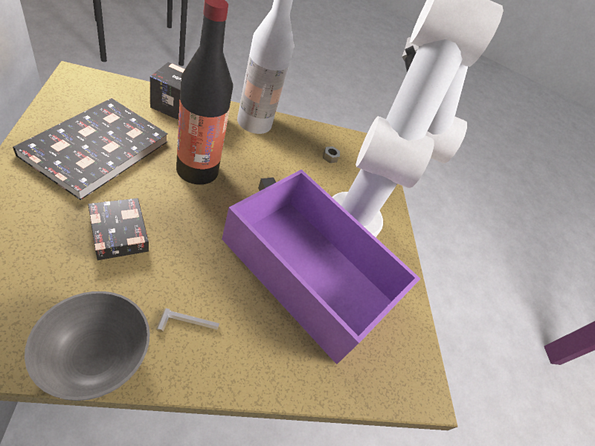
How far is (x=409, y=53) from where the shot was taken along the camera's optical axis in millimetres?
782

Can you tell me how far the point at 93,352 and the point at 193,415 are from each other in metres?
0.750

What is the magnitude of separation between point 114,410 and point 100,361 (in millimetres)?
737

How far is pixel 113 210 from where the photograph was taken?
590mm

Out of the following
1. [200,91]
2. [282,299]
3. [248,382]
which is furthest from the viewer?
[282,299]

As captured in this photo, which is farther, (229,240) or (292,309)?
(229,240)

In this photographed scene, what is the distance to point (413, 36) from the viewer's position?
0.562m

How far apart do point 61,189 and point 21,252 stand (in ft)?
0.402

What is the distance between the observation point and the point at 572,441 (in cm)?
140.3

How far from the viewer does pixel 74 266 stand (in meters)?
0.550

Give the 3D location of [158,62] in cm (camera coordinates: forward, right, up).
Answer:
(209.5, -74.3, 85.8)

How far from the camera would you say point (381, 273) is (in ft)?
2.119

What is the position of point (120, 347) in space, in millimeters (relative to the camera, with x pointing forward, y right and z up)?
(498, -224, -158)

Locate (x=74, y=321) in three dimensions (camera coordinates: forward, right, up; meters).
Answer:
(0.489, -0.278, -0.123)

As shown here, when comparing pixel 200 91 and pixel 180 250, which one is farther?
pixel 180 250

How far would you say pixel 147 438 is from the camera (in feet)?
3.485

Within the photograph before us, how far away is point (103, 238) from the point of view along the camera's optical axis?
558mm

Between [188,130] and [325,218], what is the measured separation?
0.873 feet

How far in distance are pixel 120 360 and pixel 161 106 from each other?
49.9cm

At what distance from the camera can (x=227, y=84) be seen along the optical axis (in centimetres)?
57.4

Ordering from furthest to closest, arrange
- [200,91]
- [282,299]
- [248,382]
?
[282,299], [200,91], [248,382]

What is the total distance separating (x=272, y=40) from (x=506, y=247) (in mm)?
1725
